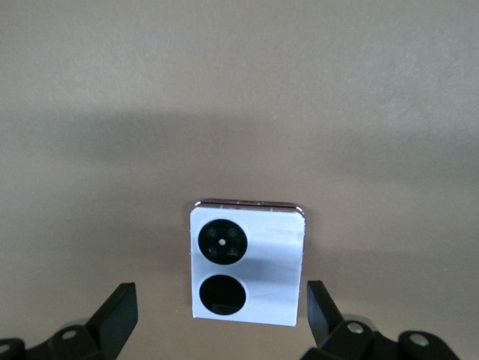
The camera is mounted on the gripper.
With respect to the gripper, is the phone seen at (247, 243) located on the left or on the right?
Right

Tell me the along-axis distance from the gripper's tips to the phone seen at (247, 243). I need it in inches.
0.8in

